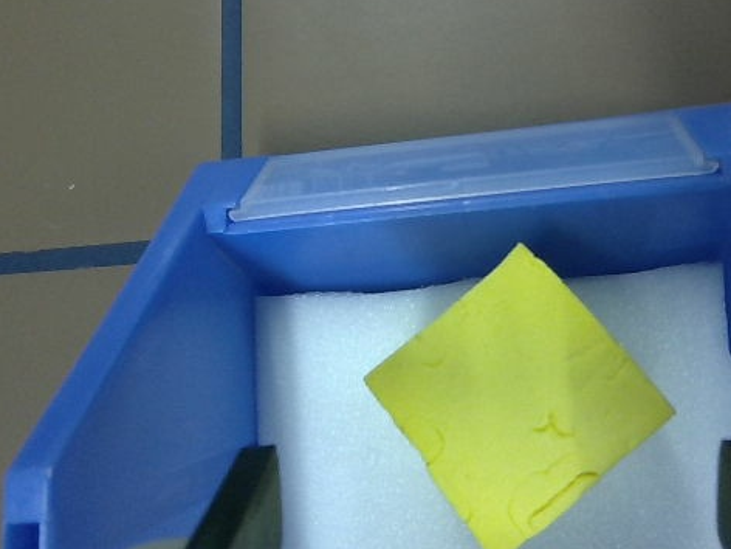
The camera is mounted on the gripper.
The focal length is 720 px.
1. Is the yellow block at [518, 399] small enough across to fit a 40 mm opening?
No
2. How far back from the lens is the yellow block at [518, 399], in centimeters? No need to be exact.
It's about 19 cm away.
